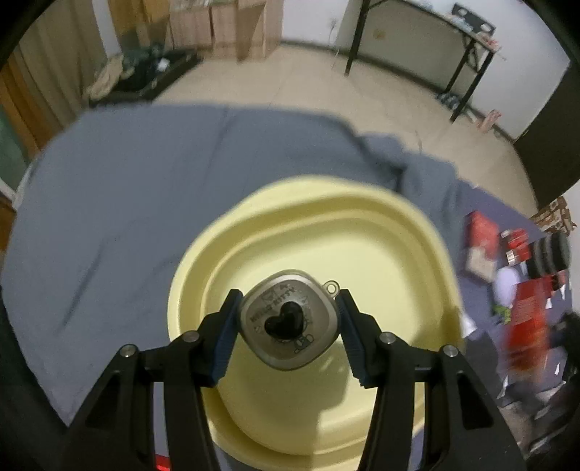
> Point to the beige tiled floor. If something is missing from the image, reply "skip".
290,86
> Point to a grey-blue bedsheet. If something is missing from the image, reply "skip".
127,217
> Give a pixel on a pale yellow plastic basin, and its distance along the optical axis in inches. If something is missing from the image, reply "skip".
315,232, 7.6 inches
